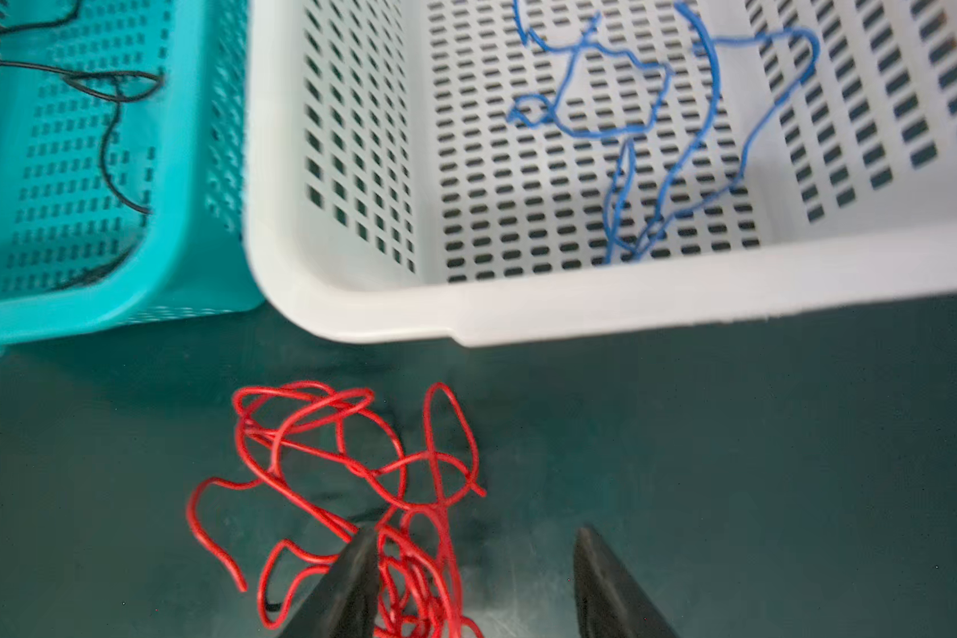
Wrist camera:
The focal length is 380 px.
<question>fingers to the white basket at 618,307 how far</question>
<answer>Something like 69 millimeters.</answer>
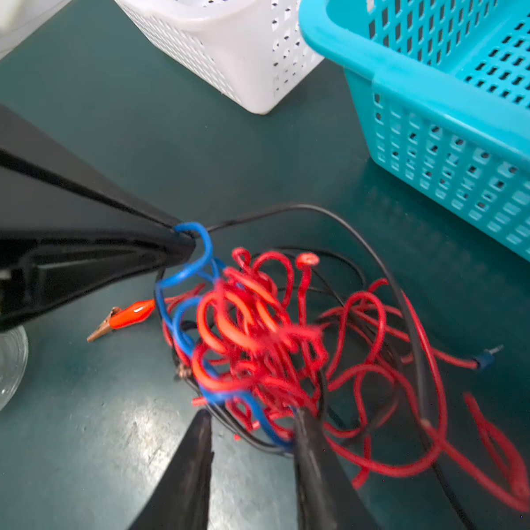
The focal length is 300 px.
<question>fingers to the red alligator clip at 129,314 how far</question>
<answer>Something like 151 millimeters.</answer>
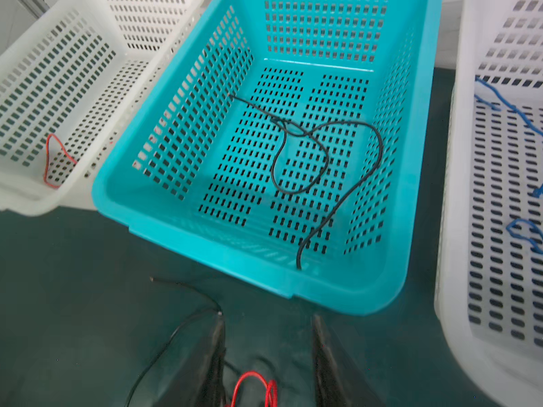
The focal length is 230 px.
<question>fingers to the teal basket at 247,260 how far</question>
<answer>Something like 67 millimeters.</answer>
